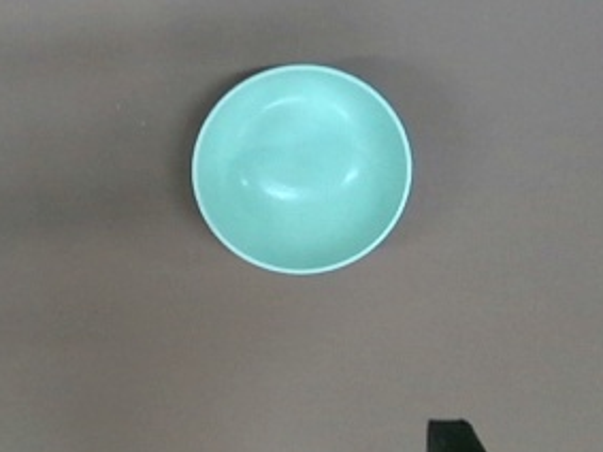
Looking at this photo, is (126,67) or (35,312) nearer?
(126,67)

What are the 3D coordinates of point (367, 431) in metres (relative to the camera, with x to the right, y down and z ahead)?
(0.048, 0.151, 0.636)

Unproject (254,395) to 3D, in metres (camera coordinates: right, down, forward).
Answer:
(-0.036, 0.123, 0.622)

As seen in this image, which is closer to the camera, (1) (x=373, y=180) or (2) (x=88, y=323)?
(1) (x=373, y=180)

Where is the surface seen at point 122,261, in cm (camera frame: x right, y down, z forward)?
(-12.7, 2.4, 58.1)

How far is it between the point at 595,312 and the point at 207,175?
0.962 ft

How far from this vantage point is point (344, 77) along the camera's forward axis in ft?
1.632

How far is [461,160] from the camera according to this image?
1.847 feet

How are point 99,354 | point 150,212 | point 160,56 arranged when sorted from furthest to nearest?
point 99,354
point 150,212
point 160,56

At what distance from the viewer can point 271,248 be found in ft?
1.782

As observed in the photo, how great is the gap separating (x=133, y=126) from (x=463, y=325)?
27.2 centimetres

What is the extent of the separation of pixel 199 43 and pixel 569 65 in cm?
24.2

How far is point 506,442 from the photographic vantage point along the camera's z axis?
0.643 m

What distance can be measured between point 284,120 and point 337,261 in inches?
3.80

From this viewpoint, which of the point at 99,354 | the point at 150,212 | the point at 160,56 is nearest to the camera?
the point at 160,56

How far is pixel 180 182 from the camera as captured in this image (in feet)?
1.842

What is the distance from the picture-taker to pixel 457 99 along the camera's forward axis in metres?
0.547

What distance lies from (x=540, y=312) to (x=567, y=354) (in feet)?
0.133

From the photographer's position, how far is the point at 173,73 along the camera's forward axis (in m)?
0.535

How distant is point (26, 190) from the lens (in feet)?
1.835

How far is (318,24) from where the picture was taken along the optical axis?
0.527 m

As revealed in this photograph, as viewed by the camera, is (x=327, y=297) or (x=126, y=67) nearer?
(x=126, y=67)

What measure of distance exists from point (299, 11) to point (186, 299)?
21.8 cm
